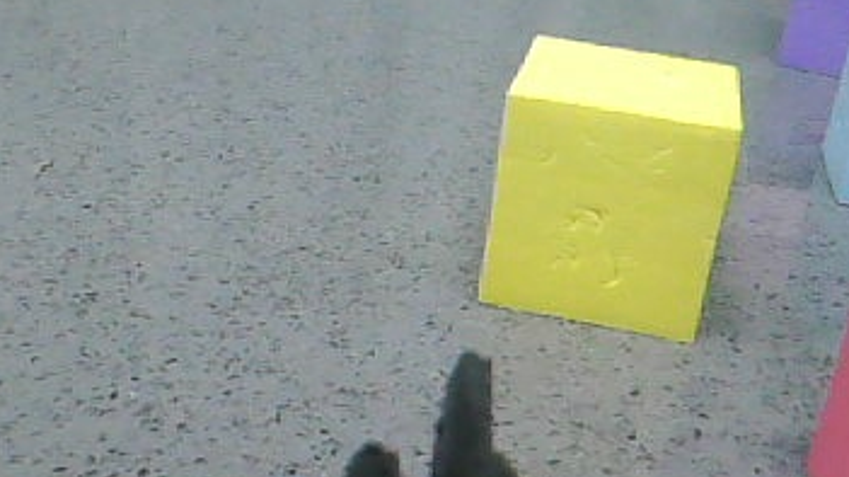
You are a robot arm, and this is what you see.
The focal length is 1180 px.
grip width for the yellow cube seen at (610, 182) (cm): 5.9
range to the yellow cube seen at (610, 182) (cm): 30.6
